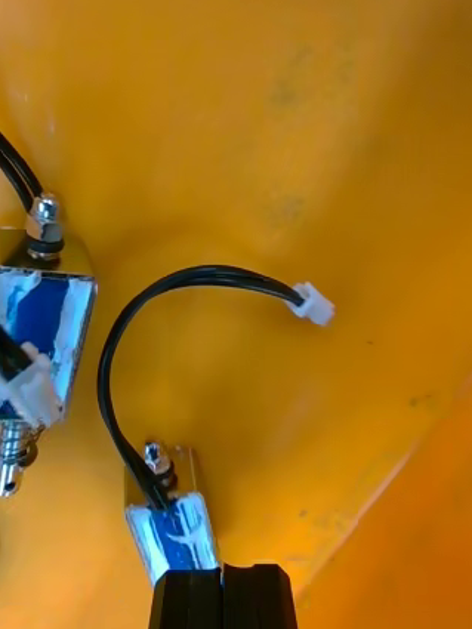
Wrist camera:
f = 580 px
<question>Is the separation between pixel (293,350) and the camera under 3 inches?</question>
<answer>Nope.</answer>
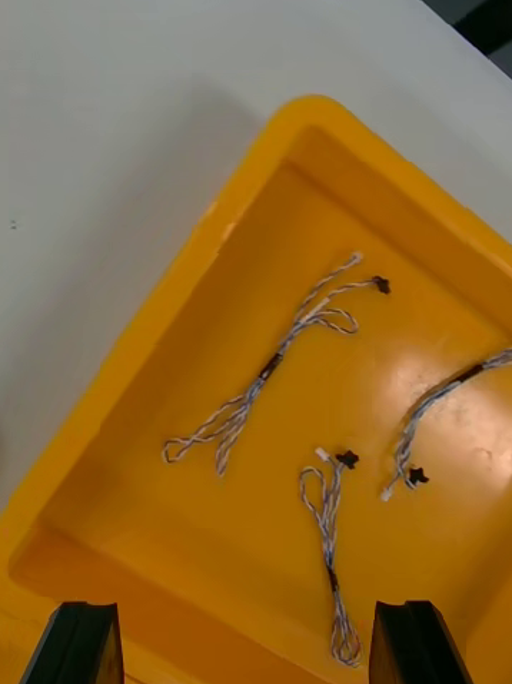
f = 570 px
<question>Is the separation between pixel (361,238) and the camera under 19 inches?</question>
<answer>Yep.</answer>
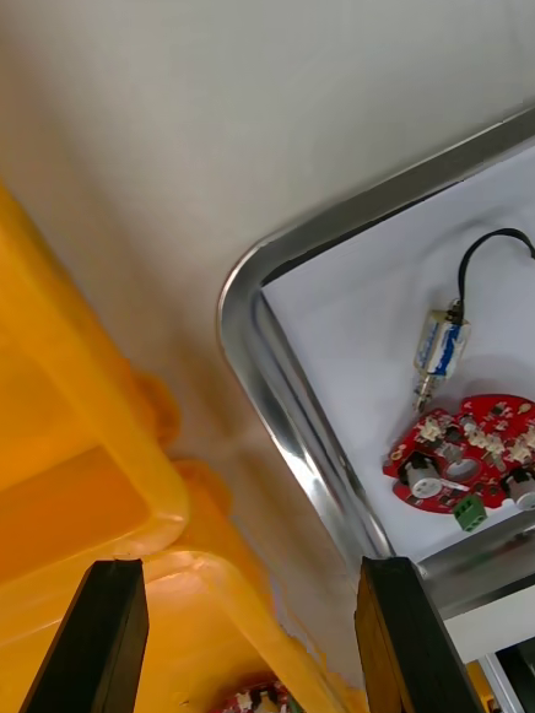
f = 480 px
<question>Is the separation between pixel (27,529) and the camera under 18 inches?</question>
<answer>Yep.</answer>
